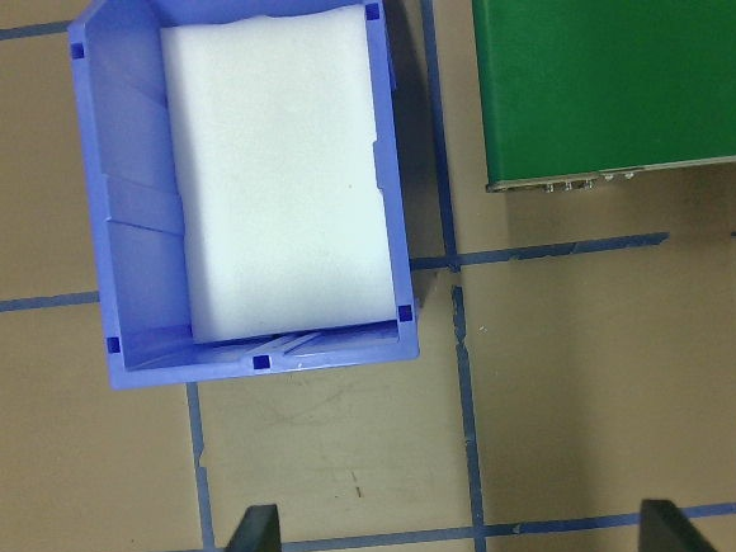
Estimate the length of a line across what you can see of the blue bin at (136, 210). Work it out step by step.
Physical span ~ 20.2 cm
Opposite edges: (89, 196), (396, 166)
Apparent span = sqrt((396 - 89)**2 + (196 - 166)**2) = 308 px
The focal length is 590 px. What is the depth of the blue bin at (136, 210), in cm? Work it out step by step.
Depth = focal length * physical span / apparent span = 590 * 20.2 / 308 = 38.7 cm
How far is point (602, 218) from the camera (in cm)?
49.9
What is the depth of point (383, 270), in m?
0.479
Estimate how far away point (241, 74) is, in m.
0.482
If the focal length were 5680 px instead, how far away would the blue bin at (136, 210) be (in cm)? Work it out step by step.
Depth = focal length * physical span / apparent span = 5680 * 20.2 / 308 = 372.5 cm
